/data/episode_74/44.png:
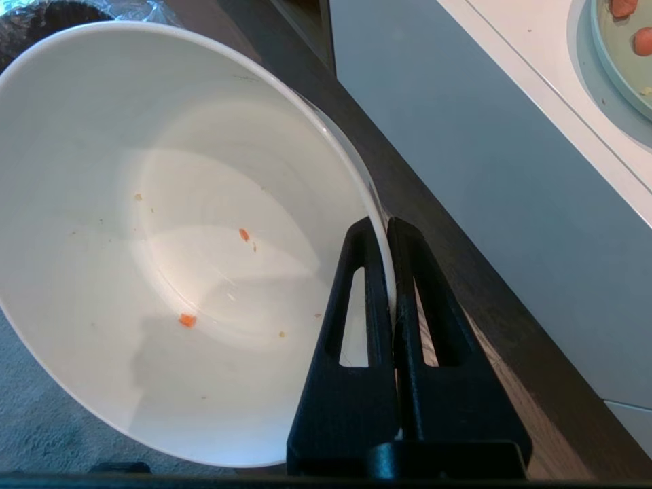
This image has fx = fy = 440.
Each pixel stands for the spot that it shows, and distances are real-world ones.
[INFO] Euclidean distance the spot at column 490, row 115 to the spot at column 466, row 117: 3.9 cm
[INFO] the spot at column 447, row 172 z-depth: 52.5 cm
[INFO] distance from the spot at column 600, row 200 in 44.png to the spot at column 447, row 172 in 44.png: 22.5 cm
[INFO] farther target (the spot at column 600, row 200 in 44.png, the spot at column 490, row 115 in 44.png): the spot at column 490, row 115 in 44.png
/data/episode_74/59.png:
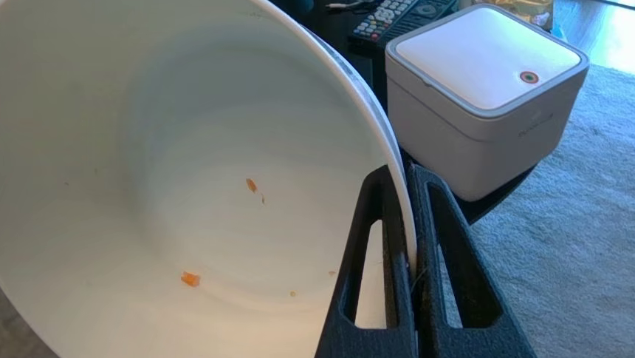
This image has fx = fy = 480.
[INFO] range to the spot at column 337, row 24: 76.3 cm
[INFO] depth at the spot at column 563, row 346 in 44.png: 54.0 cm
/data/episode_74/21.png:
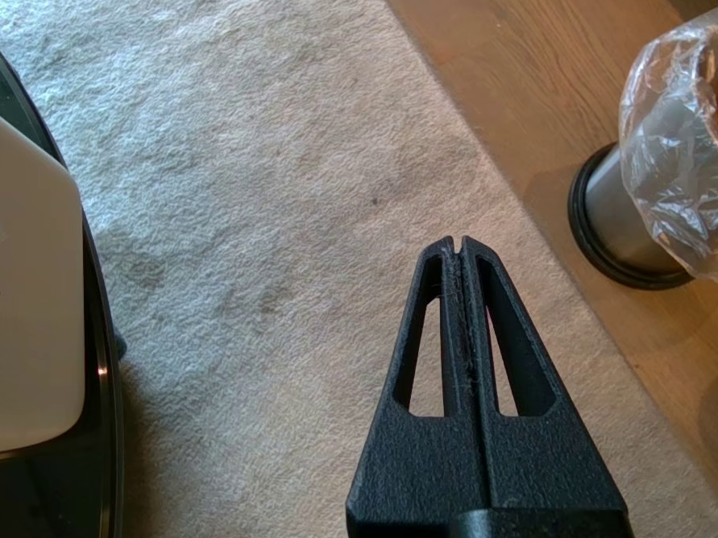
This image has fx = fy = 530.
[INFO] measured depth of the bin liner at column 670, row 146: 46.8 cm
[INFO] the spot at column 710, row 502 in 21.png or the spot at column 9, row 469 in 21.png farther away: the spot at column 710, row 502 in 21.png
